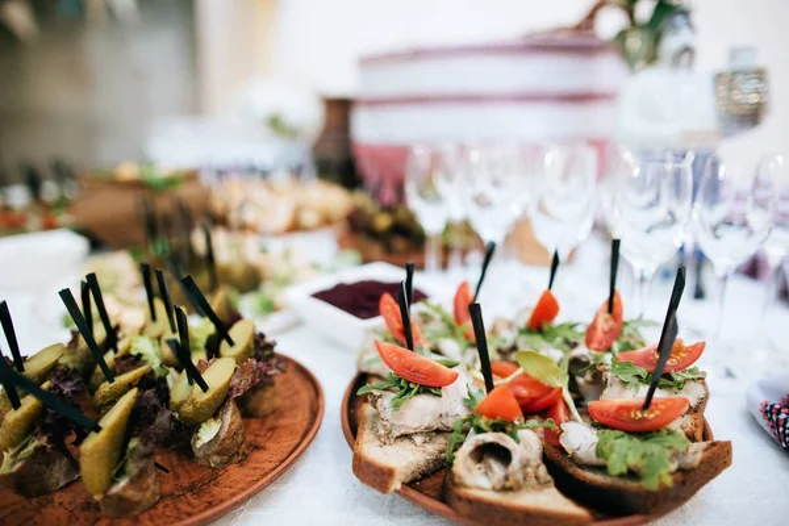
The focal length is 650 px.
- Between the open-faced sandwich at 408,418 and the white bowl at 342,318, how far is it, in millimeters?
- 175 millimeters
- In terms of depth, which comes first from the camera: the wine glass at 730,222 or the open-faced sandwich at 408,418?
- The open-faced sandwich
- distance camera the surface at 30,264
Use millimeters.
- 749 millimeters
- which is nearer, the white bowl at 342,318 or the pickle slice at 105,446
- The pickle slice
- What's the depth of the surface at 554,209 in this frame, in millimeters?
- 609 millimeters
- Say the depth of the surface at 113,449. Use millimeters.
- 353 millimeters
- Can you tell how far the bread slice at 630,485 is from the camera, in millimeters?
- 337 millimeters
